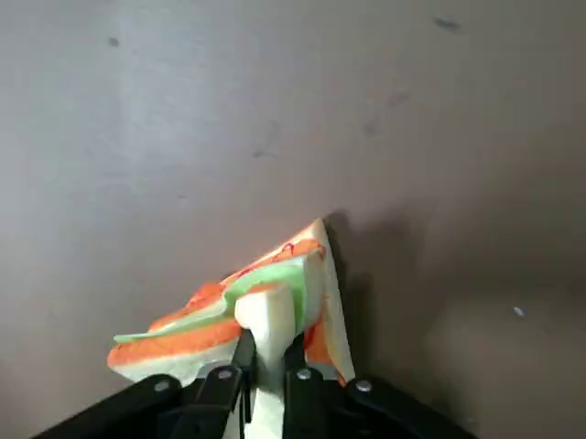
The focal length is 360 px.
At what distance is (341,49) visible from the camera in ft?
0.425

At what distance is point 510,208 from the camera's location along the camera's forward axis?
13.2cm

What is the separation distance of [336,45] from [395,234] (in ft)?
0.262

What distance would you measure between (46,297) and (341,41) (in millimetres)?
300

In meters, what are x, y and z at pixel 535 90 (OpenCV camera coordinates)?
(0.078, -0.043, 0.114)

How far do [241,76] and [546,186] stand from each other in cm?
12.4

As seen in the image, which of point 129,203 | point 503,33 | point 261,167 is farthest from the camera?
point 129,203

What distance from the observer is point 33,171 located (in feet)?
0.731

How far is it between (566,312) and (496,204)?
0.055 meters

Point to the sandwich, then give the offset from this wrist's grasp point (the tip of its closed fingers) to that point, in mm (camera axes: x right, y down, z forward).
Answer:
[221, 315], offset (-22, -14, -6)

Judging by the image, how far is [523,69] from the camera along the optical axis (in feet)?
0.371

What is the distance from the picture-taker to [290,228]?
0.563 ft

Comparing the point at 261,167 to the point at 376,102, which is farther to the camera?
the point at 261,167

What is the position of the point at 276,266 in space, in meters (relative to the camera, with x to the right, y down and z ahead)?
(-0.007, 0.018, 0.144)

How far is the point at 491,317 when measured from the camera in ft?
0.507

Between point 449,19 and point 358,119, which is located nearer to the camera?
point 449,19

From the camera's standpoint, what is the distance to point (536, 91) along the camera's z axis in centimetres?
11.4

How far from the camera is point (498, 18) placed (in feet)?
0.360
